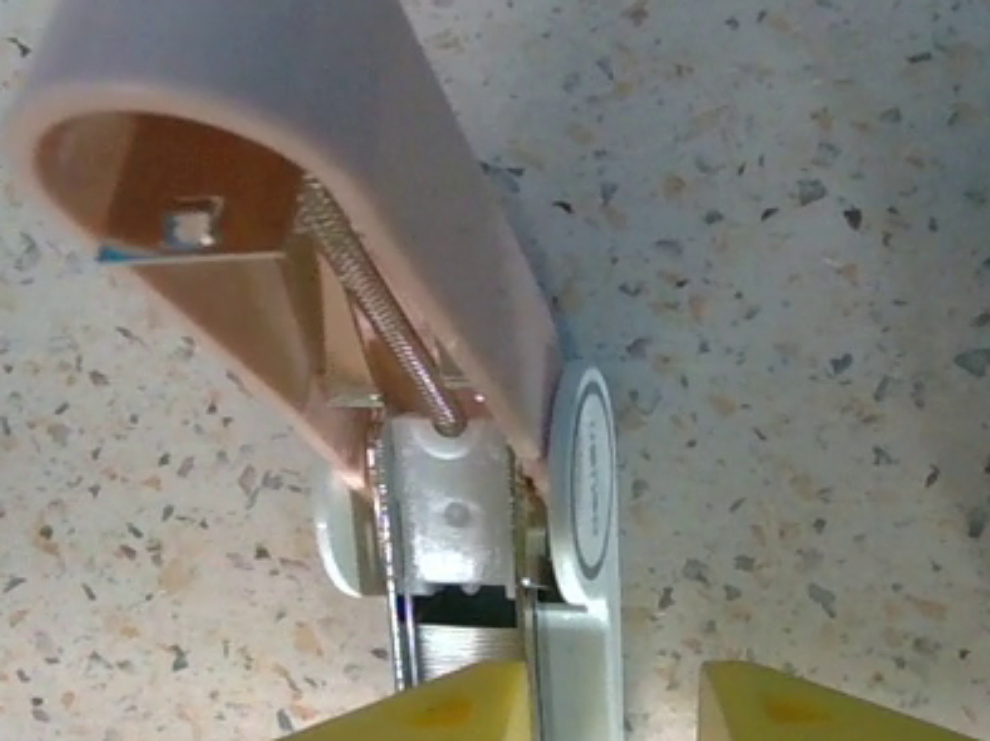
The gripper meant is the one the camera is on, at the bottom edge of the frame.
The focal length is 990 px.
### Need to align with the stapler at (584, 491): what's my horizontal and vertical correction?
0.3 cm to the left, then 1.4 cm up

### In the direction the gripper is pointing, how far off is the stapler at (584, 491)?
~1.6 cm

